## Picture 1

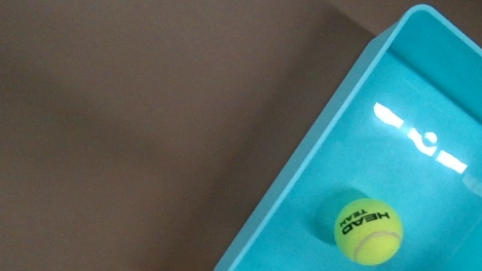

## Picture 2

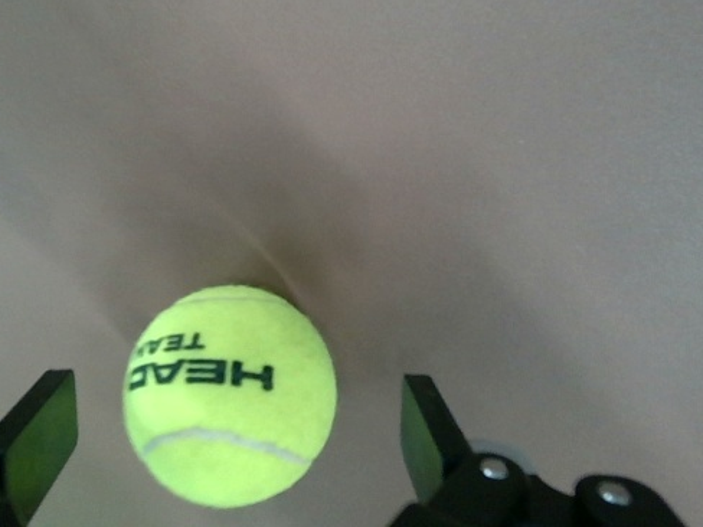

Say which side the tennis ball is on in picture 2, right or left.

left

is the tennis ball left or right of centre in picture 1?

right

